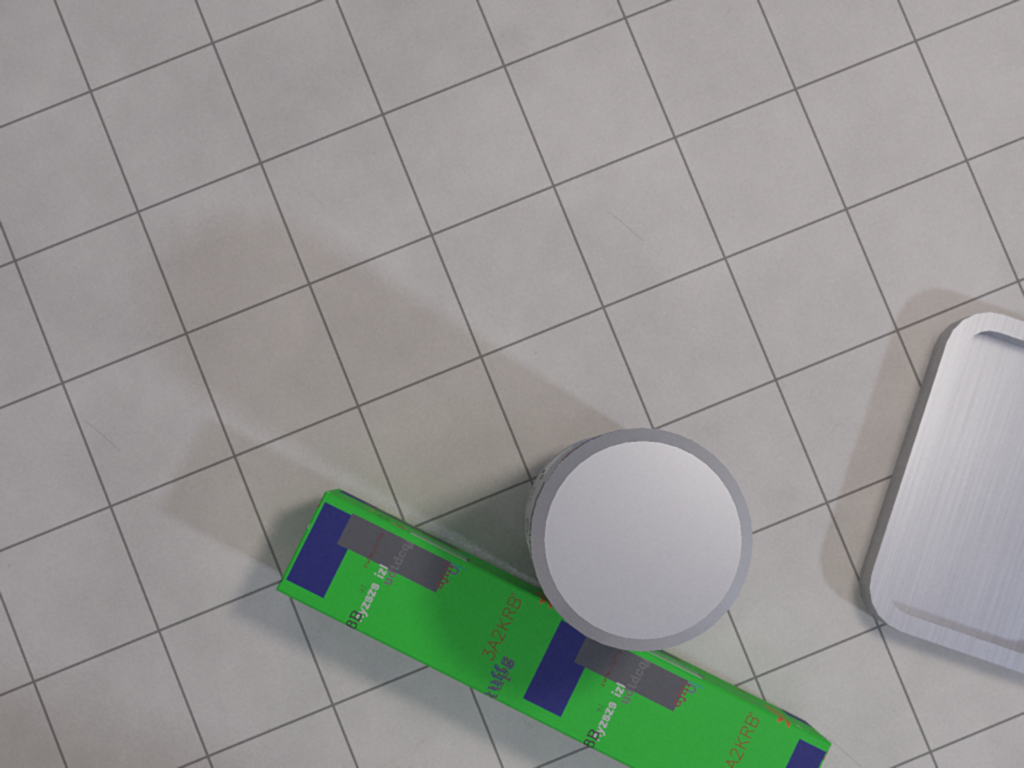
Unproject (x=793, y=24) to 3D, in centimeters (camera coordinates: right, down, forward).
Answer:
(10.9, -14.0, 54.3)

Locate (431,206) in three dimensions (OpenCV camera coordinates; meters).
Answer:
(-0.031, -0.068, 0.539)

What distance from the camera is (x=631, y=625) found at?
409mm

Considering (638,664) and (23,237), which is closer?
(638,664)

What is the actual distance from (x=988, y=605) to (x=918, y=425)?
0.244 ft

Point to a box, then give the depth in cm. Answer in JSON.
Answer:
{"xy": [531, 648], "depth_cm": 48.6}

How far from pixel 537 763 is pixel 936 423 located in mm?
196

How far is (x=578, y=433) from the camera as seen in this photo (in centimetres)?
53.4

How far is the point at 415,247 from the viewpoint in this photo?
538 mm

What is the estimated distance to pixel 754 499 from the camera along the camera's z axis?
0.533 metres

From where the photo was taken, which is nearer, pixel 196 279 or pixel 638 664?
pixel 638 664

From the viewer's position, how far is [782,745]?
485 millimetres

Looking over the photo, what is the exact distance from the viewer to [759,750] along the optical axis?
1.591 ft

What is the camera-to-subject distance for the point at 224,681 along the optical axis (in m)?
0.528

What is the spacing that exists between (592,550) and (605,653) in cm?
8.9

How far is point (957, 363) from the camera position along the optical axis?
0.521 metres

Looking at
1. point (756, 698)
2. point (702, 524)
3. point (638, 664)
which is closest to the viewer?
point (702, 524)

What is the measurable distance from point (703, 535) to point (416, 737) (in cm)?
17.3
